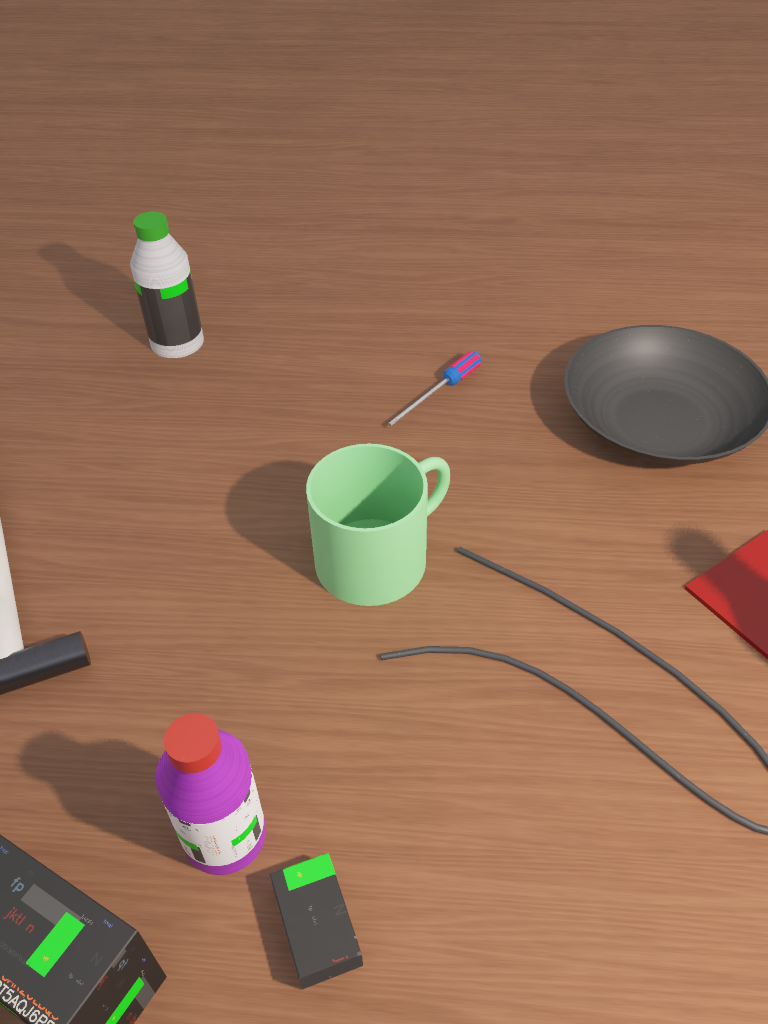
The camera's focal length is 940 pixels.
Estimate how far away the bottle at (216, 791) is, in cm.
53.1
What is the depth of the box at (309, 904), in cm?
52.6
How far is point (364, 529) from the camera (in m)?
0.67
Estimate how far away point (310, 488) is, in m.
0.70
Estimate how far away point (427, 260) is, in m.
1.05
